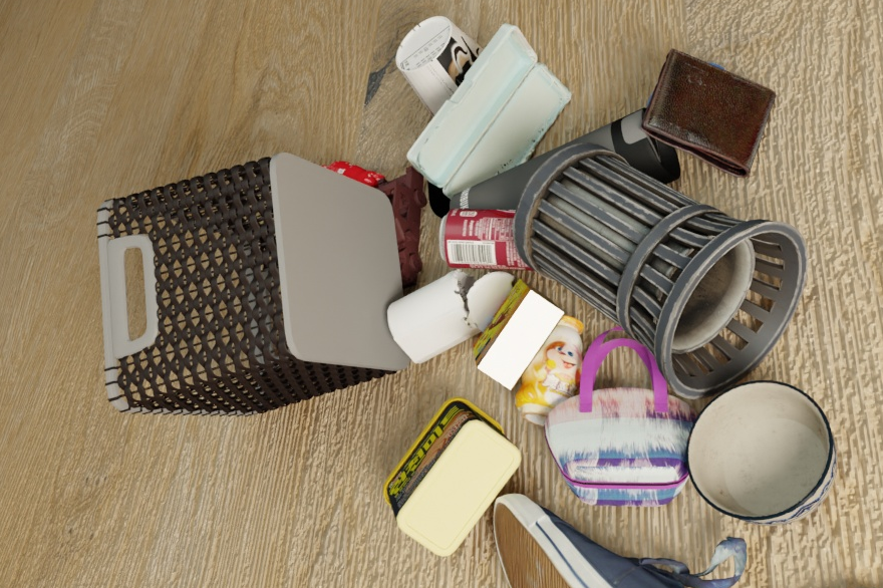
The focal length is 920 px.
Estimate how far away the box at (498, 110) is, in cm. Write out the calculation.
Edge pixels: (535, 51), (435, 187)
Actual size ≈ 19.8 cm
Size in the image = √((535 - 435)² + (187 - 51)²) = 169 px
Depth = focal length · actual size / size in the image = 920 · 19.8 / 169 = 107.8 cm
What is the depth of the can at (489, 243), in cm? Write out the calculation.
Edge pixels: (442, 220), (530, 268)
Actual size ≈ 10.6 cm
Size in the image = √((530 - 442)² + (268 - 220)²) = 100 px
Depth = focal length · actual size / size in the image = 920 · 10.6 / 100 = 97.5 cm
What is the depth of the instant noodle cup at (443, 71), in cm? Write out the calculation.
Edge pixels: (464, 31), (413, 91)
Actual size ≈ 10.0 cm
Size in the image = √((464 - 413)² + (91 - 31)²) = 79 px
Depth = focal length · actual size / size in the image = 920 · 10.0 / 79 = 116.5 cm
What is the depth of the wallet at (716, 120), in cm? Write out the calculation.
Edge pixels: (654, 89), (762, 135)
Actual size ≈ 11.8 cm
Size in the image = √((762 - 654)² + (135 - 89)²) = 117 px
Depth = focal length · actual size / size in the image = 920 · 11.8 / 117 = 92.8 cm
